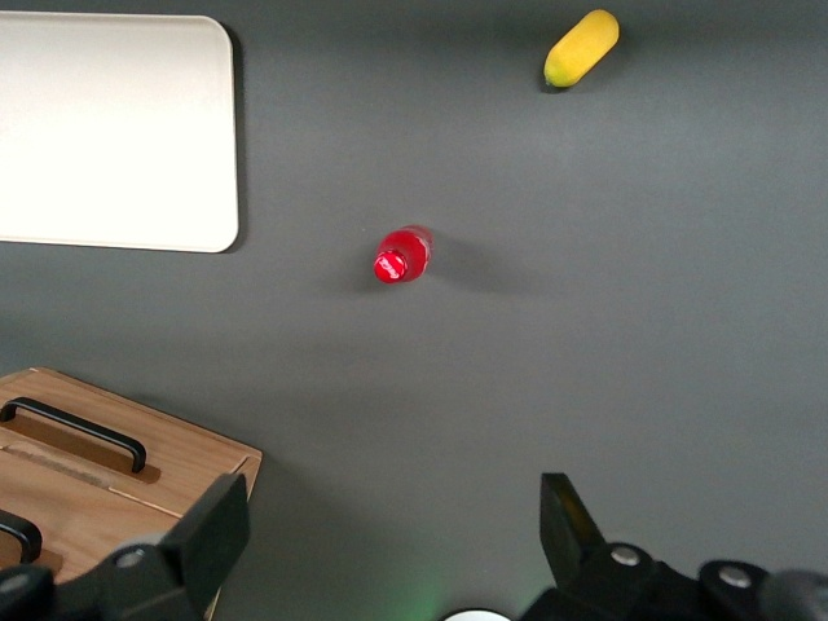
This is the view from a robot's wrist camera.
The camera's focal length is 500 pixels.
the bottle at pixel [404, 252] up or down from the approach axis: up
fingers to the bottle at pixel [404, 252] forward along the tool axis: 11.5 inches
